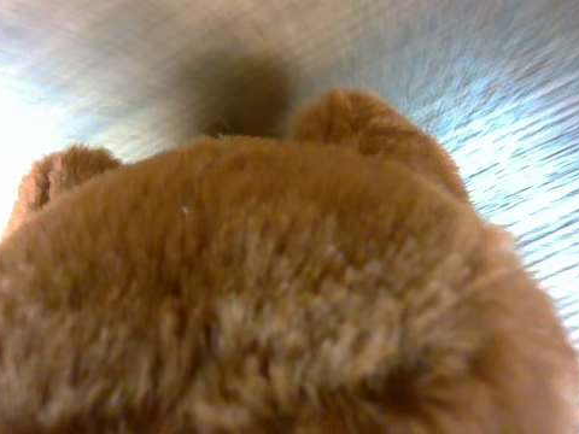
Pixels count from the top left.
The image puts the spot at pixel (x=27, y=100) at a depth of ninety-three millimetres.
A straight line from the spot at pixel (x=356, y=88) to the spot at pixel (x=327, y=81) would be eight millimetres long.
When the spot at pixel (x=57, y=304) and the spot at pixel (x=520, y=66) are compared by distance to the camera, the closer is the spot at pixel (x=57, y=304).
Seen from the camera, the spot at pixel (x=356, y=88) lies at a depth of one hundred two millimetres.
